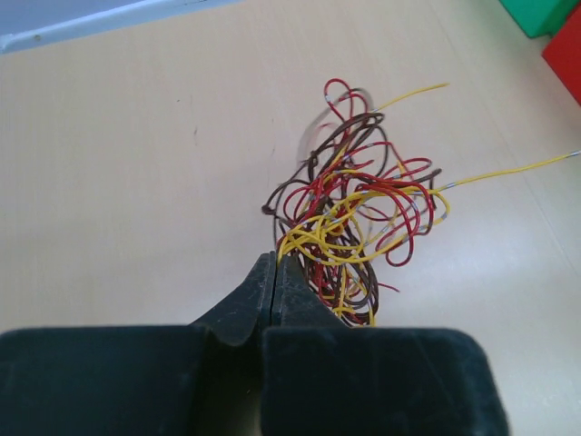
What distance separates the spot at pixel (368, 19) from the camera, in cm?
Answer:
That's 38.6 cm.
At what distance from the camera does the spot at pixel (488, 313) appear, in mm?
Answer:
About 286 mm from the camera.
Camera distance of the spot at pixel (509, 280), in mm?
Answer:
Looks like 295 mm.
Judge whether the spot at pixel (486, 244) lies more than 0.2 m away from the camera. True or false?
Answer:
True
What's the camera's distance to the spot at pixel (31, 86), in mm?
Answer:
About 367 mm.
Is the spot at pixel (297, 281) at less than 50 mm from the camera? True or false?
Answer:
False
